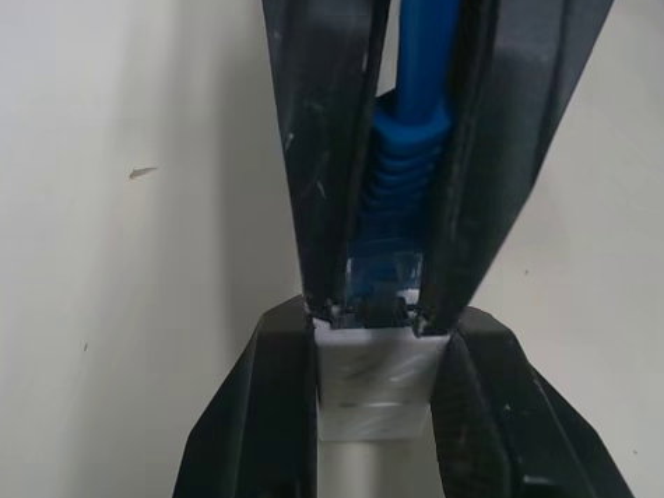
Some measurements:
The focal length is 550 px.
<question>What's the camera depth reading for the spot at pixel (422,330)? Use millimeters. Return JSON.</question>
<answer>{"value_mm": 76}</answer>
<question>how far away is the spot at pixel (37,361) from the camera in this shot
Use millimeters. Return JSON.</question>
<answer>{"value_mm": 110}</answer>
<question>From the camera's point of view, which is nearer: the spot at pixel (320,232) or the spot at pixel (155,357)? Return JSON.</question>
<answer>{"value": "spot at pixel (320,232)"}</answer>
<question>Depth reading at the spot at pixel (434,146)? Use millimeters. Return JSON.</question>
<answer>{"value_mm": 63}</answer>
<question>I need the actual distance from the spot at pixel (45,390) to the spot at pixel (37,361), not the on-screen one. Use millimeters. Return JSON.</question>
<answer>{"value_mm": 7}</answer>
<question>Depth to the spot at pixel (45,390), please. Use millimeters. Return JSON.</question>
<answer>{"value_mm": 107}</answer>
